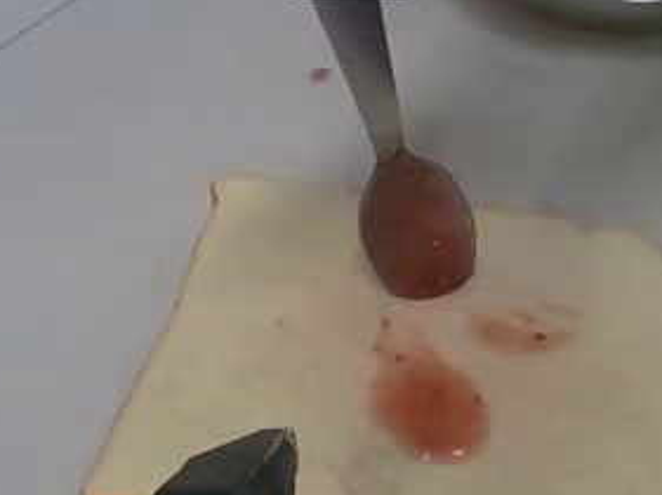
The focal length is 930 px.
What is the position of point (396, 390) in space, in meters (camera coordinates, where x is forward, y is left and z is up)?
(0.218, -0.016, -0.034)

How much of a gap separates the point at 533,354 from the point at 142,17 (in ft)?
0.80

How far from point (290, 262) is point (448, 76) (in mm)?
121

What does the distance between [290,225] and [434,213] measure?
0.05 m

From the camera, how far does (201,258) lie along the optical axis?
0.26 m

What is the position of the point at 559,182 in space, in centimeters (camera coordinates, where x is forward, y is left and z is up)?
(29.3, -7.2, 2.0)

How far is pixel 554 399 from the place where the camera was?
8.32 inches

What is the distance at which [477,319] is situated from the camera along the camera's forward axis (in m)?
0.23

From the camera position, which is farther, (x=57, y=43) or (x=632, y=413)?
(x=57, y=43)

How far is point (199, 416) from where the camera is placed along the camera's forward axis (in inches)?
8.60

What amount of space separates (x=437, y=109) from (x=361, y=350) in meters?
0.13

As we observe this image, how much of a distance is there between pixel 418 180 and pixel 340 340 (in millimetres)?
45

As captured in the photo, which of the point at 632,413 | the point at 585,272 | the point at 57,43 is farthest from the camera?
the point at 57,43

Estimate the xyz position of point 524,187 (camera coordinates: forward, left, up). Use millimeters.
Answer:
(293, -61, 18)

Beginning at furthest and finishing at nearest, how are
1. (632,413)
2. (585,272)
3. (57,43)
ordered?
(57,43) > (585,272) > (632,413)

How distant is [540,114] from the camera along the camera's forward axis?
1.058ft

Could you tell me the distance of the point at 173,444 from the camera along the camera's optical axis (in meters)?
0.21

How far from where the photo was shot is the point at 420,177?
23.7cm

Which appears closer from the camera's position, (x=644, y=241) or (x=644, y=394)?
(x=644, y=394)

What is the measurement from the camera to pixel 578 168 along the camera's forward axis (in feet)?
0.98

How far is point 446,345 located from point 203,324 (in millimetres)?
63

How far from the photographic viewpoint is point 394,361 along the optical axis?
225 millimetres

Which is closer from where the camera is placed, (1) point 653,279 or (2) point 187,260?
(1) point 653,279
